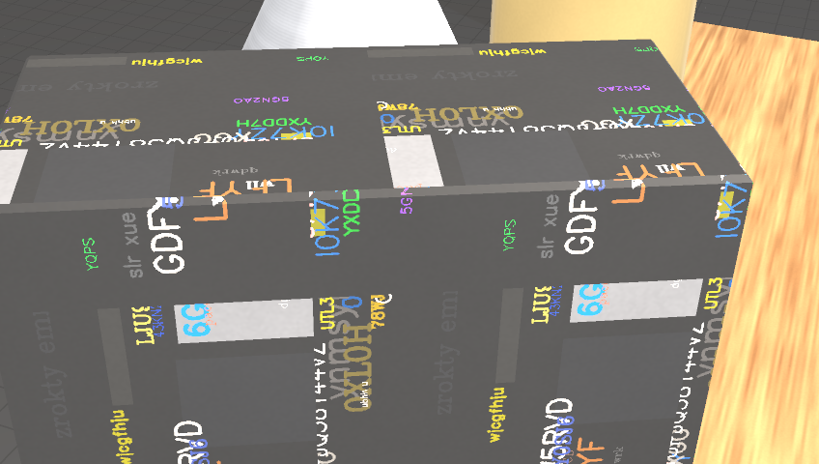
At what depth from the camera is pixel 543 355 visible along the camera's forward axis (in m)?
0.156

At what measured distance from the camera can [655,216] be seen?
0.478 feet

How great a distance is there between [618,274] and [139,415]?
6.7 centimetres

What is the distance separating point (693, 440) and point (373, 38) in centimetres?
8.8

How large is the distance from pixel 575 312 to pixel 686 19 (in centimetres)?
14.4

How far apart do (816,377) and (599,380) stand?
23.9 cm

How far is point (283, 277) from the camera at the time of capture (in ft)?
0.474

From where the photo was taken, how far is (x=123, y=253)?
140 millimetres

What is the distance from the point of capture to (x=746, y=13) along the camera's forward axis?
2.396 meters

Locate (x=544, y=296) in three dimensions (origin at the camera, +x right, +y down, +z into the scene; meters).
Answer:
(0.018, 0.008, 0.151)

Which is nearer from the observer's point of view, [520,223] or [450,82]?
[520,223]

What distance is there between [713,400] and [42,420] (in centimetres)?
25.6

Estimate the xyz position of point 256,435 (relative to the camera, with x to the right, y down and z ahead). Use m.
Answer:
(-0.021, 0.028, 0.158)

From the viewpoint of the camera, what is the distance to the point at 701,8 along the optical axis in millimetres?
2414

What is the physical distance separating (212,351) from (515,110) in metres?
0.052

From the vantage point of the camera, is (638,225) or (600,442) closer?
(638,225)

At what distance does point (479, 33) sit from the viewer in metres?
2.278

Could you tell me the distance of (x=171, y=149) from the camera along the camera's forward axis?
14.7 cm

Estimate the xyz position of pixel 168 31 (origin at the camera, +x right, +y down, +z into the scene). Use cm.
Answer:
(-47.5, -39.5, 225.4)

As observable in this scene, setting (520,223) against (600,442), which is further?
(600,442)

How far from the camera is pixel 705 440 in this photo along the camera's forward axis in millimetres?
347
